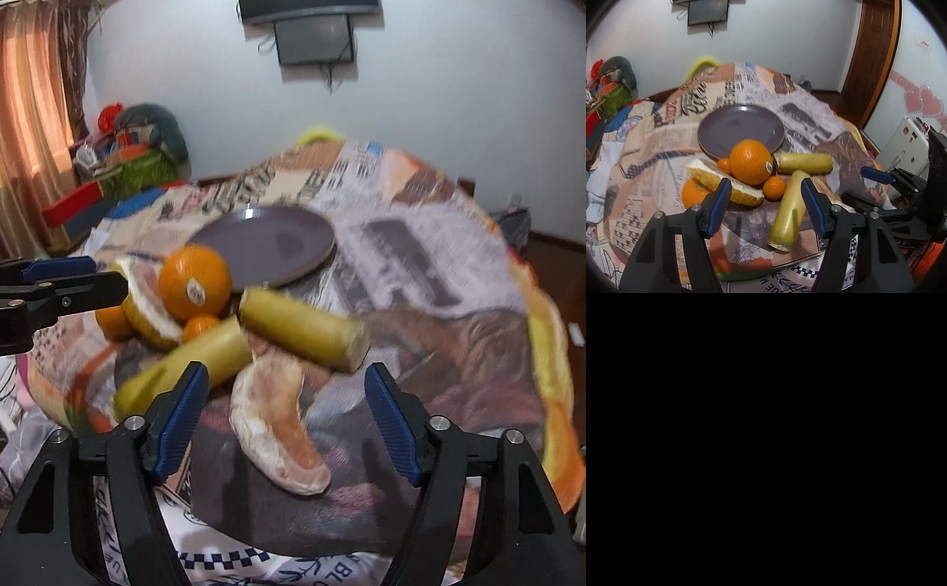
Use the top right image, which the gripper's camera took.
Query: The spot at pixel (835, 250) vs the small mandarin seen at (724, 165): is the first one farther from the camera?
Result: no
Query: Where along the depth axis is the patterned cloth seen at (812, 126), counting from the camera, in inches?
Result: 14 inches
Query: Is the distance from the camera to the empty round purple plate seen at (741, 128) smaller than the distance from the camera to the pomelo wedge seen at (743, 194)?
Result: no
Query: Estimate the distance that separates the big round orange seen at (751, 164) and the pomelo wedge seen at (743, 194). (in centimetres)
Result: 4 centimetres
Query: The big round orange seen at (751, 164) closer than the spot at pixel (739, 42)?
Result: yes
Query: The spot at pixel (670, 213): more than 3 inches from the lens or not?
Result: yes
